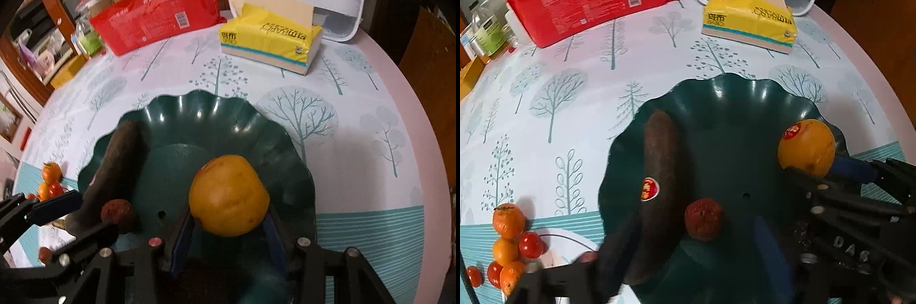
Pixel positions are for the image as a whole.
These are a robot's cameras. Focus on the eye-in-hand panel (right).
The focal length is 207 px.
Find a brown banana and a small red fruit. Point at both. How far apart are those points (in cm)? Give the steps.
Brown banana: pixel (661, 178), depth ≈ 14.4 cm
Small red fruit: pixel (704, 220), depth ≈ 13.9 cm
Offset across the image ≈ 4.2 cm
Depth offset = 14.4 − 13.9 = 0.5 cm
Total distance = √(offset across the image² + depth offset²) = √(4.2² + 0.5²) = 4.2 cm
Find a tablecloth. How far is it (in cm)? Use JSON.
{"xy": [563, 104], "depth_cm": 21.5}
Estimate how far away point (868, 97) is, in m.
0.24
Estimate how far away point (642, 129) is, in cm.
17.3
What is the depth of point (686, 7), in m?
0.30
